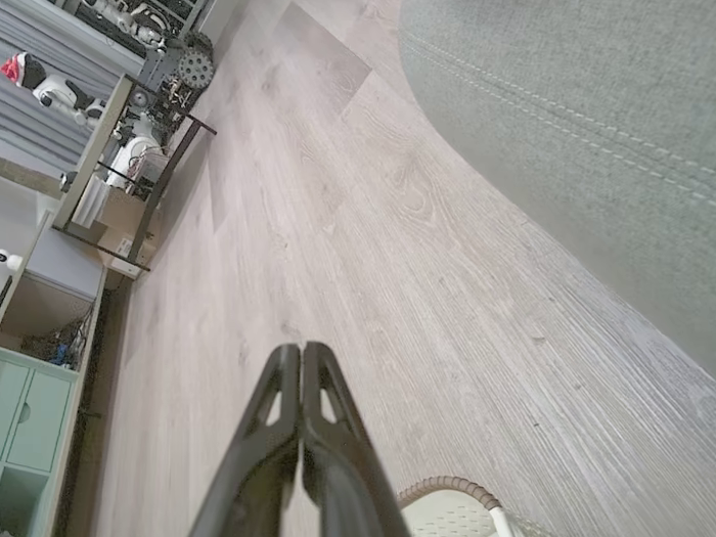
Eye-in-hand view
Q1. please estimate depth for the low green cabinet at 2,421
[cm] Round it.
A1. ~151 cm

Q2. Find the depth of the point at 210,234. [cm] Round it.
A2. ~181 cm

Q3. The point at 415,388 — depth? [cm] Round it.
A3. ~74 cm

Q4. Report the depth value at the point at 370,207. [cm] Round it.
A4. ~103 cm

